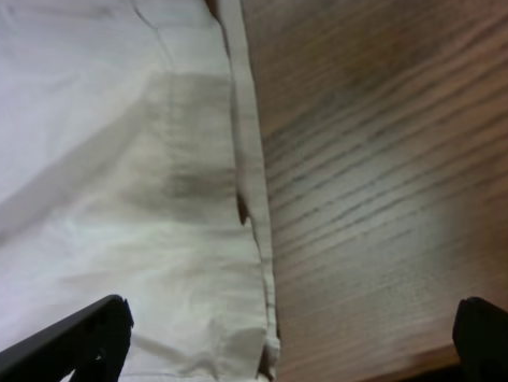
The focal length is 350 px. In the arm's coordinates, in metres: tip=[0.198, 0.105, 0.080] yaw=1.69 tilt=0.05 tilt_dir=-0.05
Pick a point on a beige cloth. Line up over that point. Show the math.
Beige cloth: pixel (96, 90)
Going straight down, the gripper lands at: (294, 172)
Error right in the image: about -0.092 m
Error up in the image: about 0.040 m
Image right, in the arm's axes = (cos(yaw), sin(yaw)) = (cos(1.69), sin(1.69)) = (-0.119, 0.993)
Image up, in the arm's axes = (-sin(yaw), cos(yaw)) = (-0.993, -0.119)
Move = error right * image right + error up * image up = -0.092 * (-0.119, 0.993) + 0.040 * (-0.993, -0.119) = (-0.029, -0.096) m
New position = tip + move = (0.198, 0.105) + (-0.029, -0.096) = (0.169, 0.009) m
Length of the move = sqrt((-0.029)^2 + (-0.096)^2) = 0.100 m
Lined up to begin with (within 0.02 m)? 0.100 >= 0.02, so no
